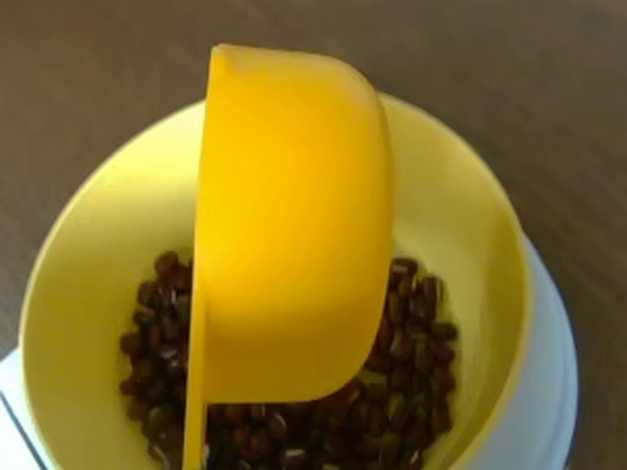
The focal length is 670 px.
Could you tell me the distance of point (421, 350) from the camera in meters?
0.179

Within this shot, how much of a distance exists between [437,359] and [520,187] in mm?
102

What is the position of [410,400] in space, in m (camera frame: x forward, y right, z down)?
(0.174, 0.024, 0.042)

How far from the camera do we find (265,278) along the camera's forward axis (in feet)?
0.358

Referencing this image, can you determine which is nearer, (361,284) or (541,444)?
(361,284)

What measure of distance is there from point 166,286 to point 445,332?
0.262ft

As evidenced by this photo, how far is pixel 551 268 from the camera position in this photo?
0.782ft

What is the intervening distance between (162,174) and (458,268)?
84mm

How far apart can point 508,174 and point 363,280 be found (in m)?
0.161

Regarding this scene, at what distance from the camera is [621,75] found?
27.6 cm

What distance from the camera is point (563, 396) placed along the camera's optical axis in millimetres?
191

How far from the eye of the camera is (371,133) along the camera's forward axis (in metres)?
0.117

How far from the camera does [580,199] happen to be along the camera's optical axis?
0.822 ft

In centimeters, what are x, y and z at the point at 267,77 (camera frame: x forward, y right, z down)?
(11.7, -0.8, -2.7)

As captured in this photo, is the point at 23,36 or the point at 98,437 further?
the point at 23,36

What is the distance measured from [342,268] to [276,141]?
0.077ft

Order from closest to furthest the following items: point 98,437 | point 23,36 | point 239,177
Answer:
point 239,177, point 98,437, point 23,36

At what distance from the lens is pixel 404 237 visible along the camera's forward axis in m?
0.193

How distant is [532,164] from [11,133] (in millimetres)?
240

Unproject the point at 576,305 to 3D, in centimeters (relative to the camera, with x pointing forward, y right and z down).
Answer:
(23.0, 8.3, 2.3)

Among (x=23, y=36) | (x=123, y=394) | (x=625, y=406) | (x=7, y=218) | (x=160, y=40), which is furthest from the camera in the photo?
(x=23, y=36)

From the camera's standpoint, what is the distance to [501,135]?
0.270 meters

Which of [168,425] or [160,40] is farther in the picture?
[160,40]
